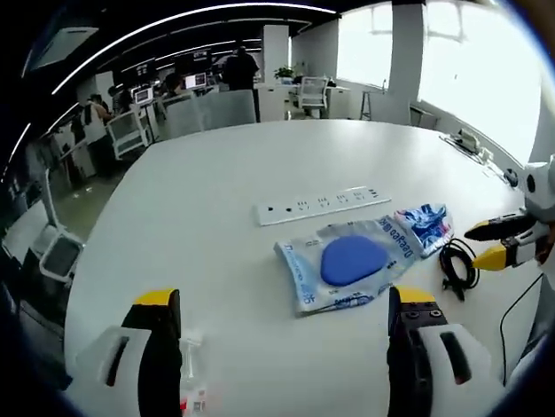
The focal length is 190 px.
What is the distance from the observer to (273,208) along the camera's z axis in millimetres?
345

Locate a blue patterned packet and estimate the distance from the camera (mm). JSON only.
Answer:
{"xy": [426, 224], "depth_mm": 261}

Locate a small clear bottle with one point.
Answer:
[191,379]

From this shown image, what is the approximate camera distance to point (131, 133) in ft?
5.554

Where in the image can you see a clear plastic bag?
(350, 263)

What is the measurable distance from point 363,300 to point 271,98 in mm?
2978

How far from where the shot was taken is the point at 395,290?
0.271 ft

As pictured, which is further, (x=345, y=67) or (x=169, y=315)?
(x=345, y=67)

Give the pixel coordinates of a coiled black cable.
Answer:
[457,263]

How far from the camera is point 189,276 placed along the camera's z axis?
9.53 inches

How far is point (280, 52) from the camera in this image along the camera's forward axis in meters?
3.734

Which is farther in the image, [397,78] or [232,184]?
[397,78]

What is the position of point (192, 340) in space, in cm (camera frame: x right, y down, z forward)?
(-10.7, 16.3, 17.2)

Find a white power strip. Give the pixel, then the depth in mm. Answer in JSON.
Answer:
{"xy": [322, 204], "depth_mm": 350}

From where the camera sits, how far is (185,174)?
457 millimetres

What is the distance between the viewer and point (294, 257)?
244mm

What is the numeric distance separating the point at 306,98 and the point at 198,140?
2.636 metres

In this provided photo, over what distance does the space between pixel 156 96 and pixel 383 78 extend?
12.585 feet

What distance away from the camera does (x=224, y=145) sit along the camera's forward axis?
584 mm

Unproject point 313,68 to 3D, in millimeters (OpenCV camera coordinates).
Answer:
(914, -3717, 3899)

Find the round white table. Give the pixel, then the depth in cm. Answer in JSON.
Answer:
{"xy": [261, 157], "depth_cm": 50.0}

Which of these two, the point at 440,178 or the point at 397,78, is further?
the point at 397,78

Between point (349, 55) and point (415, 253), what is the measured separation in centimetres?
415.6
